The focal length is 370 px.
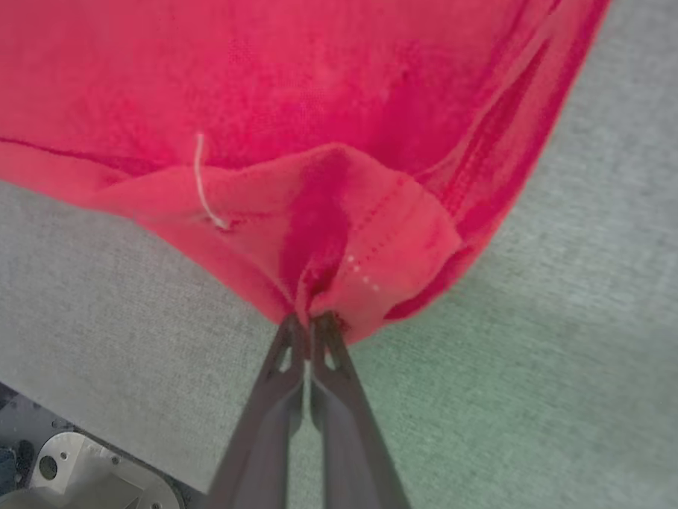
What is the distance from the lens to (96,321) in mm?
129

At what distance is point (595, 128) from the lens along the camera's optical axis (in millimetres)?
106

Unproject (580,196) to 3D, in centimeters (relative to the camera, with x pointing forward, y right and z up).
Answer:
(10.7, 6.6, 1.6)

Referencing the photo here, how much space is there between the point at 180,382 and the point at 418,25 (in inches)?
5.32

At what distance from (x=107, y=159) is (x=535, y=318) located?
14.0 cm

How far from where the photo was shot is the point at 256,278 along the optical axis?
0.363ft

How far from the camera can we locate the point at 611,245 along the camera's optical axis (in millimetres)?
108

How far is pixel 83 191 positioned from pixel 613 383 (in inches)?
6.70

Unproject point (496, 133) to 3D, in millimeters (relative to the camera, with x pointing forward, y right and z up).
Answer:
(102, 41, 32)

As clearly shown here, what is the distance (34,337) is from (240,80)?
0.421 ft

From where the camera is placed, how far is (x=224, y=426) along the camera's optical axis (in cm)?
12.7

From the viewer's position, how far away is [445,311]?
114 millimetres

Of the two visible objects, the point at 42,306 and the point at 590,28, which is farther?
the point at 42,306

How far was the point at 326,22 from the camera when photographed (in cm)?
10.4

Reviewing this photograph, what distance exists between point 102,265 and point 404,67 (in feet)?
0.391

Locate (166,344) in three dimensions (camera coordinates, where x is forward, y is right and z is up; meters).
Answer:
(0.126, -0.062, -0.032)

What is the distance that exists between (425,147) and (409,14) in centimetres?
3.6

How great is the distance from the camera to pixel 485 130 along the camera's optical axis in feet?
0.335

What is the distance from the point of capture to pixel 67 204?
4.87 inches
